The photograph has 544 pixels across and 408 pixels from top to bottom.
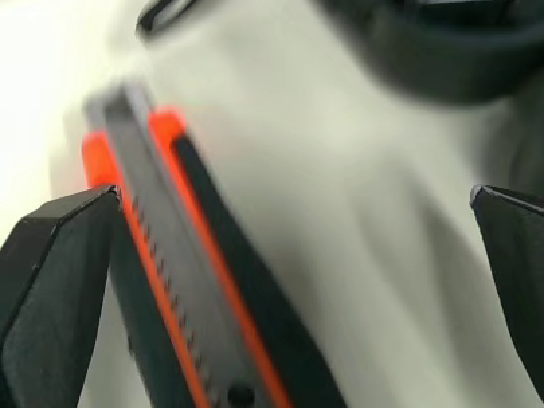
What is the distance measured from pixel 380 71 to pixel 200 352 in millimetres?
101

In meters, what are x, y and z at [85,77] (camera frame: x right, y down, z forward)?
(-0.058, -0.039, 0.160)

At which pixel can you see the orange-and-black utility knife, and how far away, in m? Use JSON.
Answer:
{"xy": [202, 324], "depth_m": 0.101}

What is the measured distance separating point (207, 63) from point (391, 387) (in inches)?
4.10

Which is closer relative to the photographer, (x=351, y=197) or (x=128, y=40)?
(x=351, y=197)

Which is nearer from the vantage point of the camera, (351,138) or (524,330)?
(524,330)

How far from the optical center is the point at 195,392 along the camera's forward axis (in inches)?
3.68

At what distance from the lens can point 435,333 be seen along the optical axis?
118mm

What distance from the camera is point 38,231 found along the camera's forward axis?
0.246 ft

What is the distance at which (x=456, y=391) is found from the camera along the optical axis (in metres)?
0.112

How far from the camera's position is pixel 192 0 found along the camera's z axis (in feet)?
0.570

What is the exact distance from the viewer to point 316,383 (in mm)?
94

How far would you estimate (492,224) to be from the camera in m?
0.099

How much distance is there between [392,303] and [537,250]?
0.044 meters

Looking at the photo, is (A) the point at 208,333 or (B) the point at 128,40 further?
(B) the point at 128,40

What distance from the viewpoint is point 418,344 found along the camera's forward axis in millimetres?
117

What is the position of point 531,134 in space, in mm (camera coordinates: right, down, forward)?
(60, -16, 123)

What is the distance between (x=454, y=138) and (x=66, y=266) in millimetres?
107
